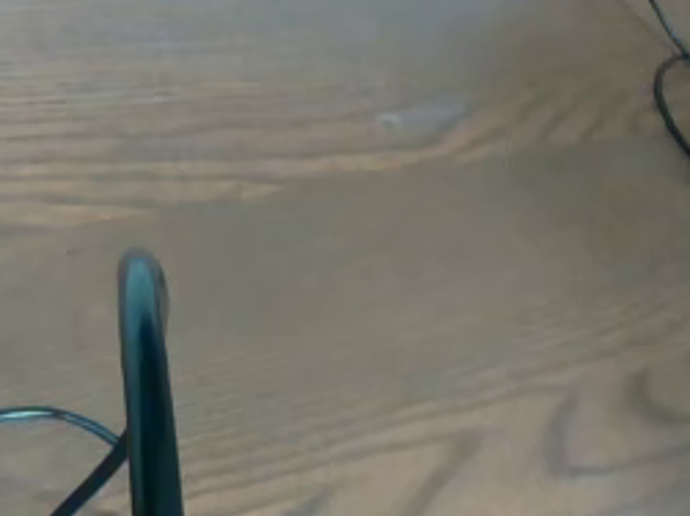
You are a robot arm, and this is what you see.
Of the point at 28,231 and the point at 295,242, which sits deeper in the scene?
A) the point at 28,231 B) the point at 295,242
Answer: B)
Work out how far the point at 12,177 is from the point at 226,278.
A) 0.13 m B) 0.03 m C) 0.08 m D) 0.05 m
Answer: A)
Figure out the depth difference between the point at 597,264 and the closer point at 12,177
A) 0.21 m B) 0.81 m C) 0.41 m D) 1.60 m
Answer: A)
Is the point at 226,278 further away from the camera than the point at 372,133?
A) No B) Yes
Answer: A)
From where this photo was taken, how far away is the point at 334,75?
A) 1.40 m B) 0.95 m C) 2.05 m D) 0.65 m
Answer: D)
